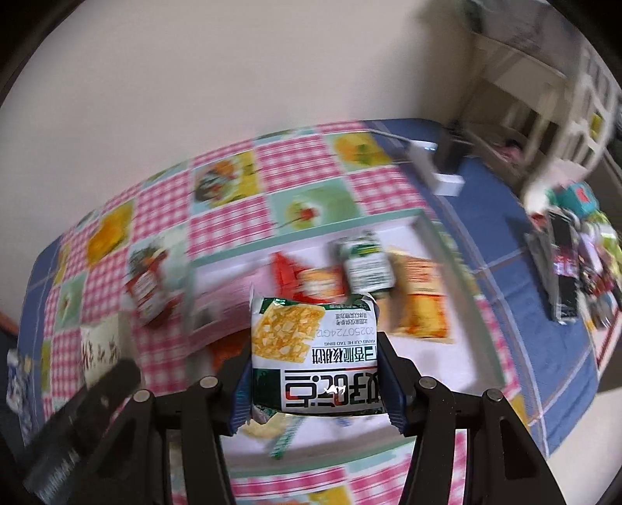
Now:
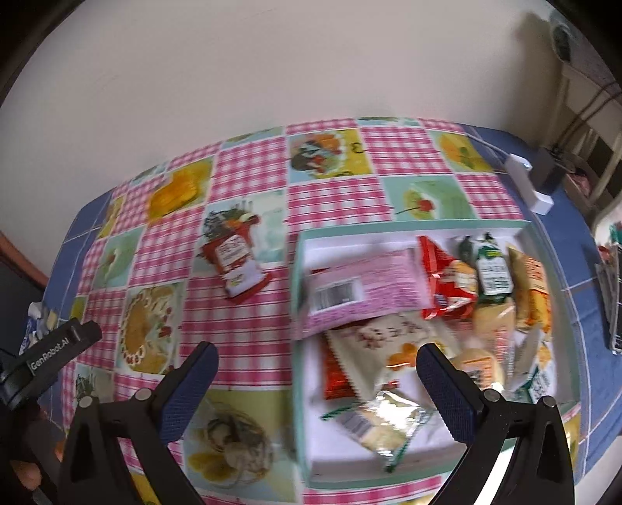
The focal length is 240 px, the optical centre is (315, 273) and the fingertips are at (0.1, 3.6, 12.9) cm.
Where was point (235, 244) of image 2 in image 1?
[146, 280]
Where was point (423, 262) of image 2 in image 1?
[275, 277]
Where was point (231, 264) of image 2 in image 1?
[144, 297]
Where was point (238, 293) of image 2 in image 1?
[149, 321]
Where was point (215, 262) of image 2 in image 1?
[134, 296]
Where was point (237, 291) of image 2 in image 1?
[148, 320]
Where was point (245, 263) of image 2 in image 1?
[153, 295]
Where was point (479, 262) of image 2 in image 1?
[348, 262]
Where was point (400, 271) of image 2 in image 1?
[246, 291]
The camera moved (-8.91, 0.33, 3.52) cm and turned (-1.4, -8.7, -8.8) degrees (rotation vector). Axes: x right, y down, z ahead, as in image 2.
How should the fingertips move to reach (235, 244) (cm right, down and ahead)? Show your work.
In image 1: (146, 280)
Lens distortion: too large to triangulate
Depth by eye ≈ 24.8 cm
Right of the camera ≈ -8.6 cm
Down from the camera ≈ -3.1 cm
Offset = (right, down, depth) − fingertips = (-8.6, -3.1, 24.8) − (0.1, 3.6, 12.9) = (-8.7, -6.7, 11.9) cm
Would closing now pinch that exact spot? no
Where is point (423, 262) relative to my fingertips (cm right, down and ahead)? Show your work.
In image 1: (275, 277)
Lens distortion: too large to triangulate
Depth by eye ≈ 17.8 cm
Right of the camera ≈ 8.7 cm
Down from the camera ≈ -0.9 cm
Offset = (right, down, depth) − fingertips = (8.7, -0.9, 17.8) − (0.1, 3.6, 12.9) = (8.6, -4.5, 4.9) cm
Would closing now pinch that exact spot? no
